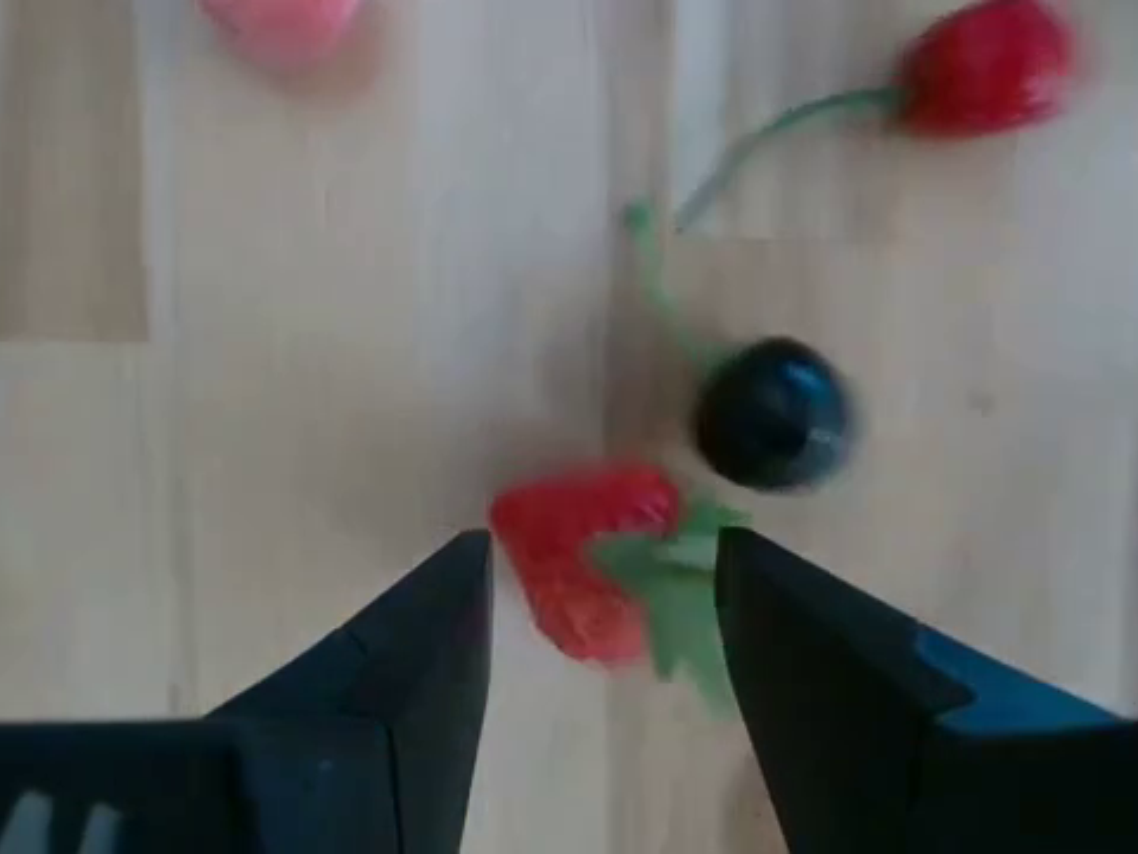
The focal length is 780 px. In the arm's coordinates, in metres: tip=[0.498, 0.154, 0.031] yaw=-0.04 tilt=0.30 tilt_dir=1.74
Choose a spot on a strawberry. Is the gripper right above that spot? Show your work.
Strawberry: at (584, 558)
Where the gripper would land: (611, 552)
Gap right in the image ~ -0.004 m
Gap up in the image ~ -0.001 m
Image right, in the arm's axes = (cos(yaw), sin(yaw)) = (cos(-0.04), sin(-0.04)) = (0.999, -0.040)
Image up, in the arm's axes = (-sin(yaw), cos(yaw)) = (0.040, 0.999)
Move = gap right * image right + gap up * image up = -0.004 * (0.999, -0.040) + (-0.001) * (0.040, 0.999) = (-0.004, -0.001) m
New position = tip + move = (0.498, 0.154) + (-0.004, -0.001) = (0.494, 0.153) m
Distance to move = sqrt((-0.004)**2 + (-0.001)**2) = 0.004 m
Lined up (within 0.02 m)? 0.004 < 0.02, so yes
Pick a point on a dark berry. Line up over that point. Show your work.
Dark berry: at (771, 413)
Where the gripper would land: (611, 552)
Gap right in the image ~ 0.024 m
Gap up in the image ~ 0.021 m
Image right, in the arm's axes = (cos(yaw), sin(yaw)) = (cos(-0.04), sin(-0.04)) = (0.999, -0.040)
Image up, in the arm's axes = (-sin(yaw), cos(yaw)) = (0.040, 0.999)
Move = gap right * image right + gap up * image up = 0.024 * (0.999, -0.040) + 0.021 * (0.040, 0.999) = (0.025, 0.020) m
New position = tip + move = (0.498, 0.154) + (0.025, 0.020) = (0.523, 0.174) m
Distance to move = sqrt(0.025**2 + 0.020**2) = 0.032 m
Lined up to begin with (within 0.02 m)? 0.032 >= 0.02, so no
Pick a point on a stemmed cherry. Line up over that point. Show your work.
Stemmed cherry: at (985, 67)
Where the gripper would land: (611, 552)
Gap right in the image ~ 0.054 m
Gap up in the image ~ 0.072 m
Image right, in the arm's axes = (cos(yaw), sin(yaw)) = (cos(-0.04), sin(-0.04)) = (0.999, -0.040)
Image up, in the arm's axes = (-sin(yaw), cos(yaw)) = (0.040, 0.999)
Move = gap right * image right + gap up * image up = 0.054 * (0.999, -0.040) + 0.072 * (0.040, 0.999) = (0.057, 0.070) m
New position = tip + move = (0.498, 0.154) + (0.057, 0.070) = (0.555, 0.224) m
Distance to move = sqrt(0.057**2 + 0.070**2) = 0.090 m
Lined up to begin with (within 0.02 m)? 0.090 >= 0.02, so no
